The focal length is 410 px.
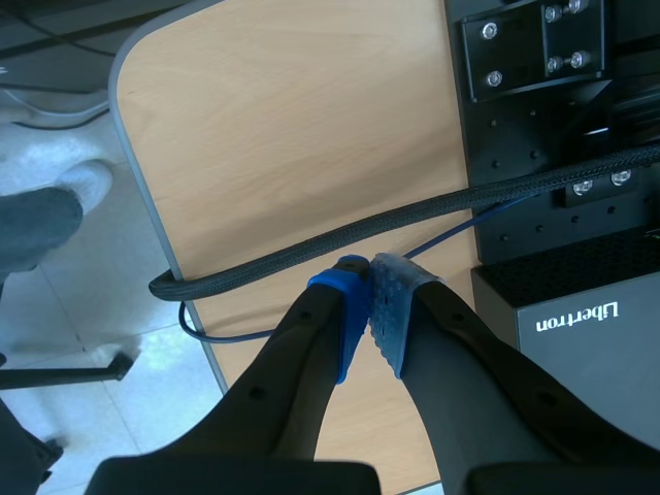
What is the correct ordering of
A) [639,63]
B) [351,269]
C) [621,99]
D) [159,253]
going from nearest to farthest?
[351,269]
[639,63]
[621,99]
[159,253]

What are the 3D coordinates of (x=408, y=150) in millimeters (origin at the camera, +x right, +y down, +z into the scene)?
(57, -80, 305)

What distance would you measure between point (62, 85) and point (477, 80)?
863 mm

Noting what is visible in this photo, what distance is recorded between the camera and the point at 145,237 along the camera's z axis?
3.619 ft

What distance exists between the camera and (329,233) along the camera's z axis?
29.5 centimetres

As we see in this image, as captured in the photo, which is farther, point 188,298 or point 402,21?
point 188,298

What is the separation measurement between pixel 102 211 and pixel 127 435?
0.740 m

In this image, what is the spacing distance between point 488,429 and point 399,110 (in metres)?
0.263

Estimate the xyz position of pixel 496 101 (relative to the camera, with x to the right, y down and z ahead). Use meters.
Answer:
(0.118, -0.111, 0.291)

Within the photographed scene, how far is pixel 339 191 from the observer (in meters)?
0.311

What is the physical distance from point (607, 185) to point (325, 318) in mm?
307

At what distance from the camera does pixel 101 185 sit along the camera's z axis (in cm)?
101.2

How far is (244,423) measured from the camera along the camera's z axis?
0.206 ft

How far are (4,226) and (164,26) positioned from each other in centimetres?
67.1

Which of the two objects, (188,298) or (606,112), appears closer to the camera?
(606,112)

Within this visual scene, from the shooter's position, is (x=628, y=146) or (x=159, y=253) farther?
(x=159, y=253)

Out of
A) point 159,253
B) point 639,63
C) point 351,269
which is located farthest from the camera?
point 159,253

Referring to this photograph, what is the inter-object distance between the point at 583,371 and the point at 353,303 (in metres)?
0.257

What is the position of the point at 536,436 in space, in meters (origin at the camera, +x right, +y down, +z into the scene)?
(0.030, 0.027, 0.060)

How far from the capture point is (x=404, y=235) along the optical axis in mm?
325

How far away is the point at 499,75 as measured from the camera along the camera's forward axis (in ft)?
0.895

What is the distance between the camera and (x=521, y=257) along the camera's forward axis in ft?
1.089

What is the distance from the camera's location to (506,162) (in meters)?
0.307
